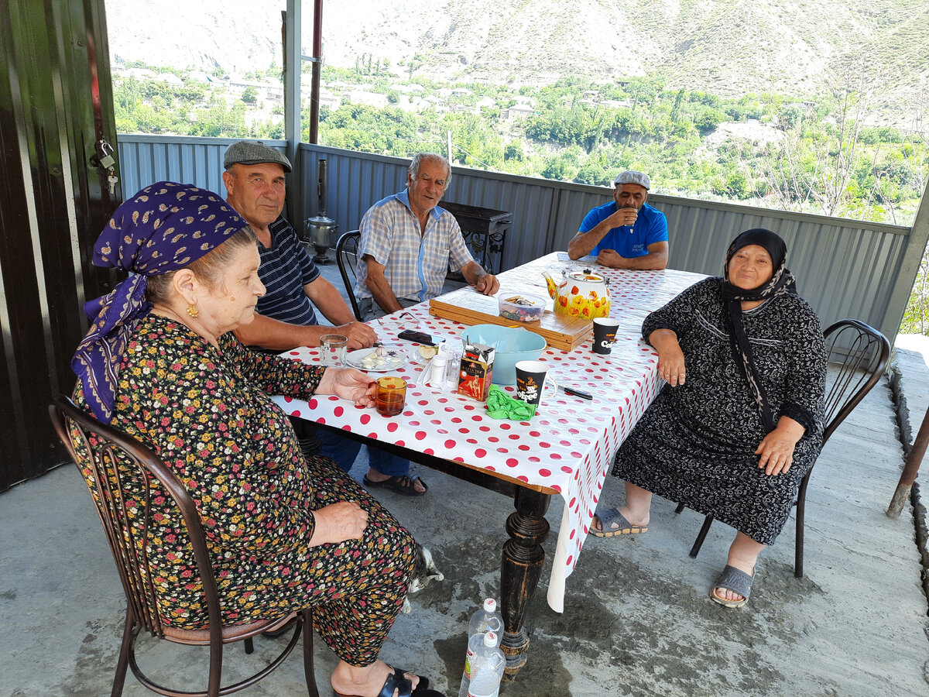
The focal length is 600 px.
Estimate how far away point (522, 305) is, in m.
2.273
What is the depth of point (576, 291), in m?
2.400
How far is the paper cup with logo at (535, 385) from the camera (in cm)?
155.5
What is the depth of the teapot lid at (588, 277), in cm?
243.0
